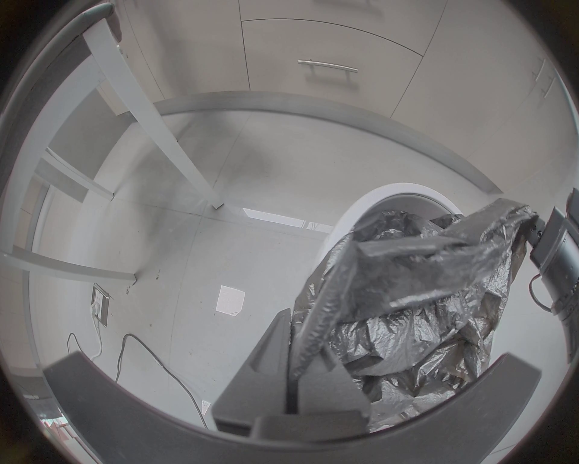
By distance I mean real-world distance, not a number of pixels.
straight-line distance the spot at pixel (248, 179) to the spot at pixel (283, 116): 12.4 inches
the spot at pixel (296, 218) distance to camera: 15.0 inches
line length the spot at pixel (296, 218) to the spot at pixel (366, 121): 17.9 inches
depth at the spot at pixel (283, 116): 19.8 inches
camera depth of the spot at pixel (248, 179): 16.2 inches
